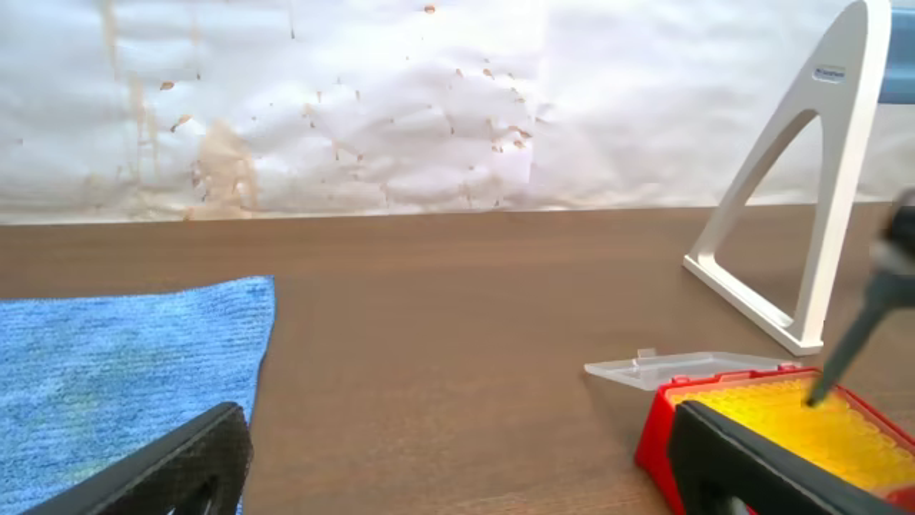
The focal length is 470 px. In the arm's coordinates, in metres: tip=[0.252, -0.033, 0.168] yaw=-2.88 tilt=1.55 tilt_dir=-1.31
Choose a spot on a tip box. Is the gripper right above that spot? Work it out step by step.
Tip box: pixel (782, 412)
Going straight down, the gripper lands: below the image
Offset right in the image ≈ 0.195 m
Offset up in the image ≈ 0.139 m
Image right, in the arm's axes = (cos(yaw), sin(yaw)) = (cos(-2.88), sin(-2.88)) = (-0.966, -0.259)
Image up, in the arm's axes = (-sin(yaw), cos(yaw)) = (0.259, -0.966)
Move = offset right × image right + offset up × image up = 0.195 × (-0.966, -0.259) + 0.139 × (0.259, -0.966) = (-0.152, -0.185) m
New position = tip + move = (0.252, -0.033) + (-0.152, -0.185) = (0.100, -0.218) m
Length of the move = √((-0.152)² + (-0.185)²) = 0.239 m
Lined up (within 0.02 m)? 0.239 ≥ 0.02, so no
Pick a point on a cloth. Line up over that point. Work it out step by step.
Cloth: pixel (122, 375)
Going straight down, the gripper lands: below the image
Offset right in the image ≈ -0.238 m
Offset up in the image ≈ 0.172 m
Image right, in the arm's axes = (cos(yaw), sin(yaw)) = (cos(-2.88), sin(-2.88)) = (-0.966, -0.259)
Image up, in the arm's axes = (-sin(yaw), cos(yaw)) = (0.259, -0.966)
Move = offset right × image right + offset up × image up = -0.238 × (-0.966, -0.259) + 0.172 × (0.259, -0.966) = (0.274, -0.105) m
New position = tip + move = (0.252, -0.033) + (0.274, -0.105) = (0.526, -0.138) m
Length of the move = √(0.274² + (-0.105)²) = 0.293 m
Lined up to begin with (within 0.02 m)? 0.293 ≥ 0.02, so no
